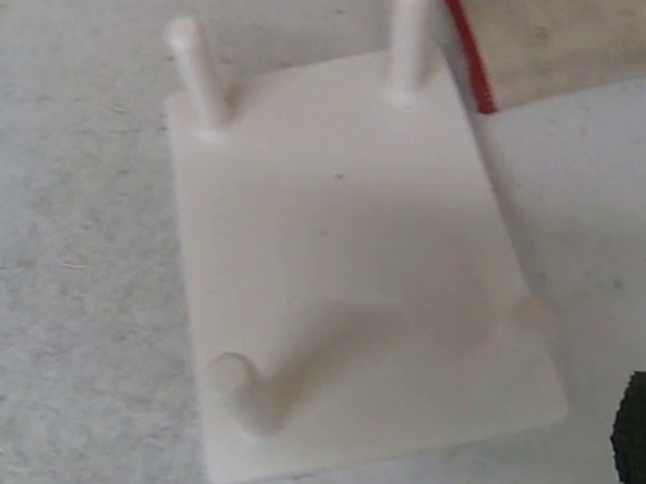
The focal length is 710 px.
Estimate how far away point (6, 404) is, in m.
0.262
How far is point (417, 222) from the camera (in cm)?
26.2
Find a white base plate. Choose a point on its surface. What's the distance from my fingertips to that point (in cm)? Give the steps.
Where the fingertips would meet: at (269, 419), depth ≈ 9.6 cm
White base plate: at (350, 259), depth ≈ 25.8 cm
Forward = object depth - fingertip depth = 25.8 - 9.6 = 16.2 cm
Right of the fingertips ≈ 3.1 cm
Down from the fingertips ≈ -0.2 cm
Distance = √(forward² + right² + down²) = √(16.2² + 3.1² + (-0.2)²) = 16.5 cm
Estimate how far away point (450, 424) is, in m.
0.227
